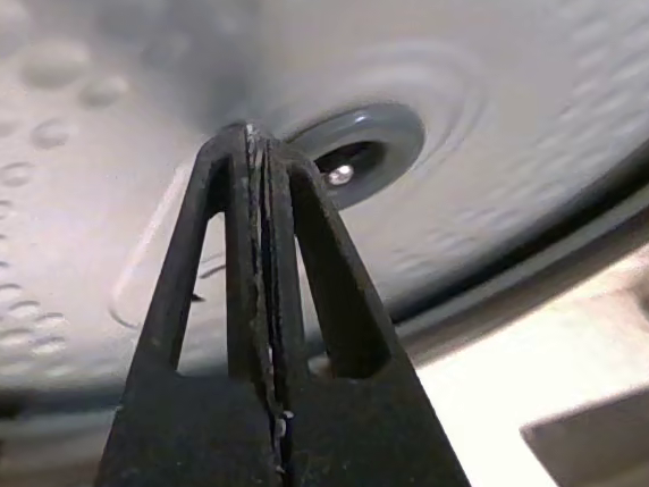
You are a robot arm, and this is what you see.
In camera coordinates, pixel (x=481, y=362) has a depth of 25in.
Pixel (x=362, y=38) has a depth from the camera of 6in.
Pixel (x=618, y=101) appears at a camera distance of 8in.
Of pixel (x=495, y=460) and pixel (x=504, y=107), the one nearer the lens is pixel (x=504, y=107).
The distance separating pixel (x=362, y=38) and pixel (x=504, y=107) is roughly 2in.
Looking at pixel (x=395, y=240) and pixel (x=590, y=245), the camera sits closer to pixel (x=395, y=240).
